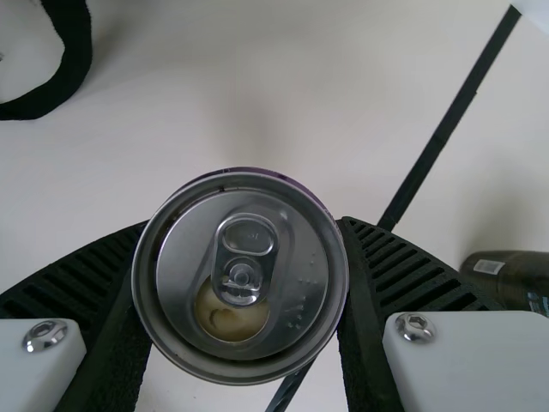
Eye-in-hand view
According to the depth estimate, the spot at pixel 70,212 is 30.5 centimetres from the camera.
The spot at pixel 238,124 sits 33.3 centimetres from the camera.
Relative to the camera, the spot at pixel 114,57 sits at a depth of 31.7 centimetres.
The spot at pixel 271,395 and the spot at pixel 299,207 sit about 30.7 centimetres from each other.
